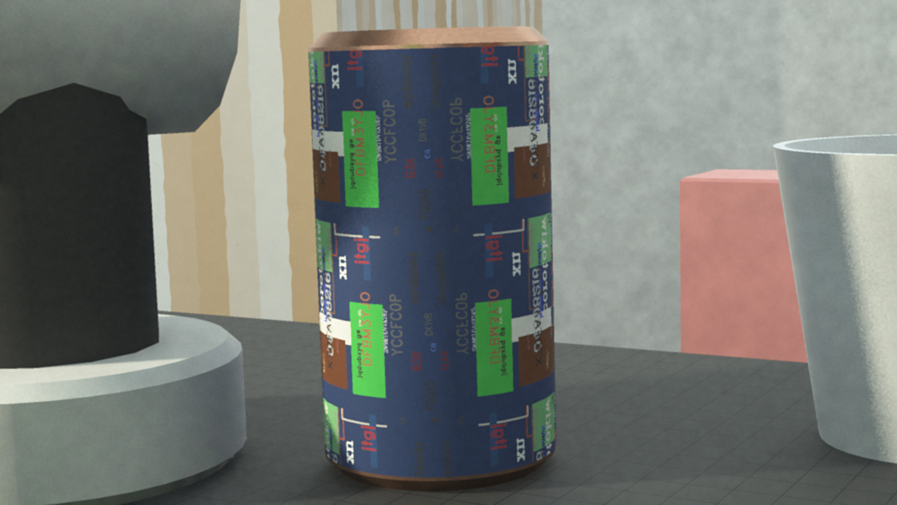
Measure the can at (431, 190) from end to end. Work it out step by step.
Real span ≈ 12.1 cm
Endpoints: (427, 28), (441, 490)
Apparent span = sqrt((441 - 427)^2 + (490 - 28)^2) = 462 px
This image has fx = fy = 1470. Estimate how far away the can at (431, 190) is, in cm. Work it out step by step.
Depth = focal length * real span / apparent span = 1470 * 12.1 / 462 = 38.5 cm
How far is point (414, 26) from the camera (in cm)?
187.0
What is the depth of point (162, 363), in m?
0.396
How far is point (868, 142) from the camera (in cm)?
46.1
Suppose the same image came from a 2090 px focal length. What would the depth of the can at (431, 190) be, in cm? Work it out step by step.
Depth = focal length * real span / apparent span = 2090 * 12.1 / 462 = 54.7 cm
